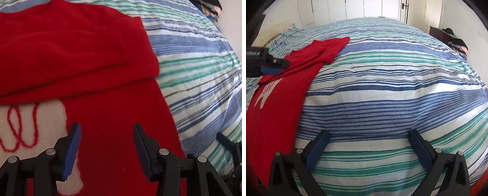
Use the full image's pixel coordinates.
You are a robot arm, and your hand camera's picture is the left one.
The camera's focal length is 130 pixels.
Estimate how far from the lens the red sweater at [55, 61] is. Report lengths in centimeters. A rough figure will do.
15 centimeters
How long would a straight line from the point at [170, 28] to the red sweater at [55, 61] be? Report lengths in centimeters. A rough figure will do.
27 centimeters
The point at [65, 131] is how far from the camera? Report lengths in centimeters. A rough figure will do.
12 centimeters
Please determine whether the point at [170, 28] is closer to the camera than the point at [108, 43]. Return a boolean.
False
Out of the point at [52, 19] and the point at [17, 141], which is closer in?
The point at [17, 141]
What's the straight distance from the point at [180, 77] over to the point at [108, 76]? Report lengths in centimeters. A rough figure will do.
13 centimeters
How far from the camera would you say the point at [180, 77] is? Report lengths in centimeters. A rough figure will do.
21 centimeters
